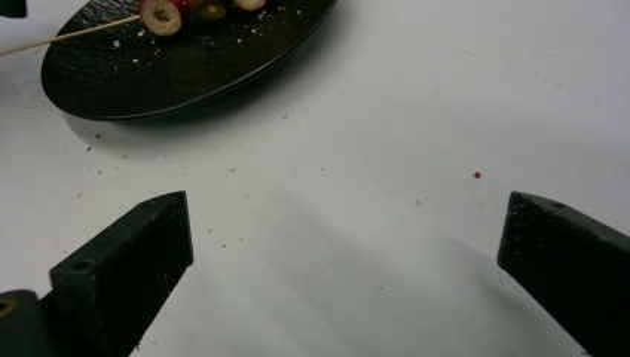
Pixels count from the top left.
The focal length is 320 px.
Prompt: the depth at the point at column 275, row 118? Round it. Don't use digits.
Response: Seventeen centimetres

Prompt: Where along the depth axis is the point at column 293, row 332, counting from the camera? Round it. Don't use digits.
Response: Eleven centimetres

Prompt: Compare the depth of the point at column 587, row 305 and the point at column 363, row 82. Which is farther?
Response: The point at column 363, row 82

